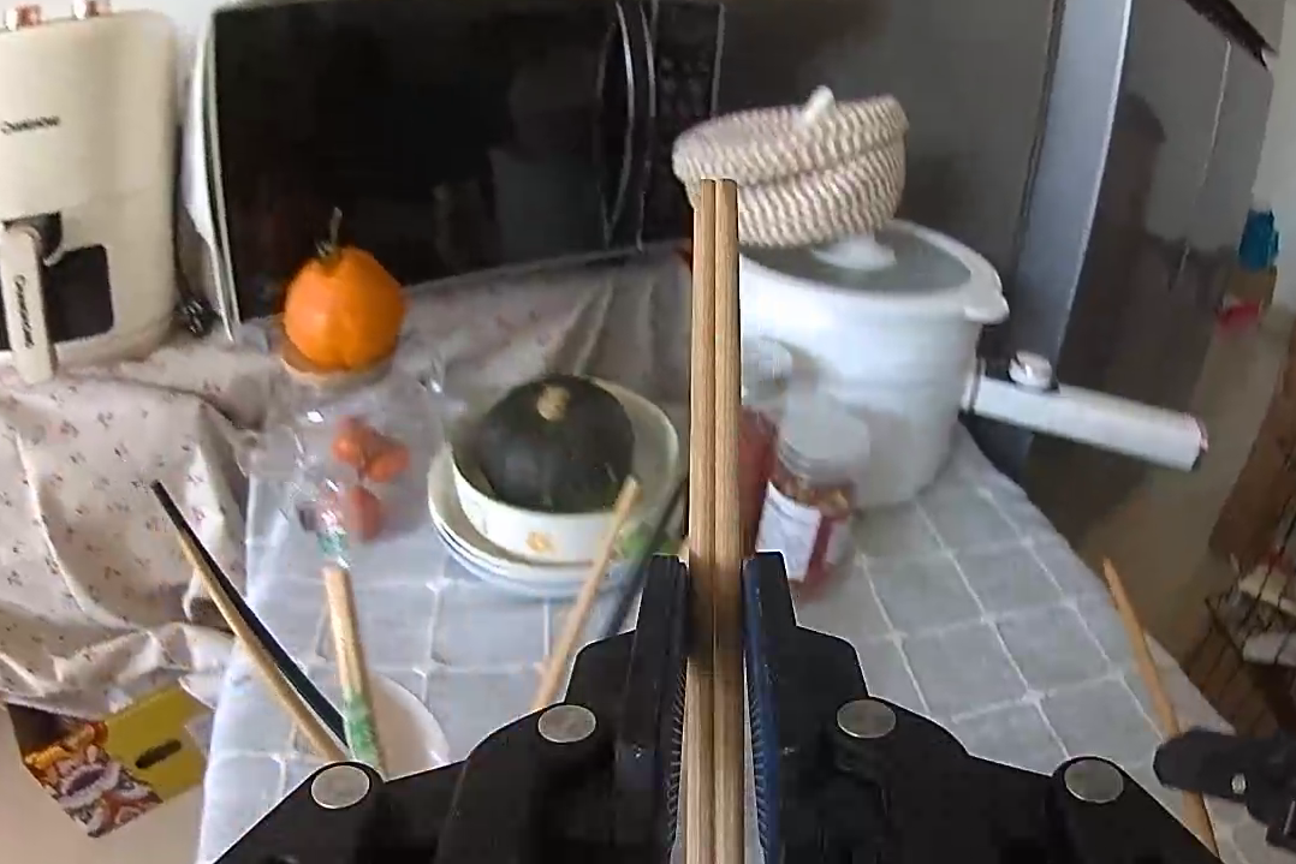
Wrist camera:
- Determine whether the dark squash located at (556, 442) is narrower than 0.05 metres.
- no
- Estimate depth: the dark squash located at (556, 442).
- 436 millimetres
